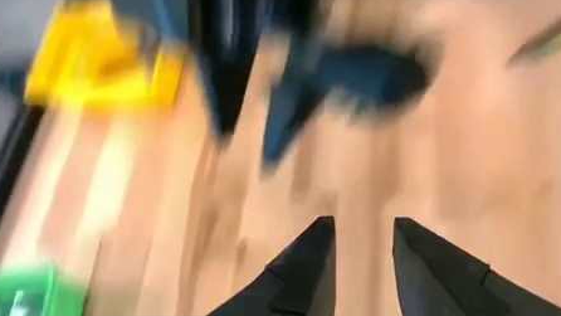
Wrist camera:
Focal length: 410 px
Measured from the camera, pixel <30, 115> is 0.506 m away.
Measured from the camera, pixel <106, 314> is 0.390 m away.
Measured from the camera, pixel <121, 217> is 0.429 m away.
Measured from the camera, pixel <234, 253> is 0.379 m away.
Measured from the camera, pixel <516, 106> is 0.357 m away.
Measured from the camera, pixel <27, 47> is 1.819 m away.
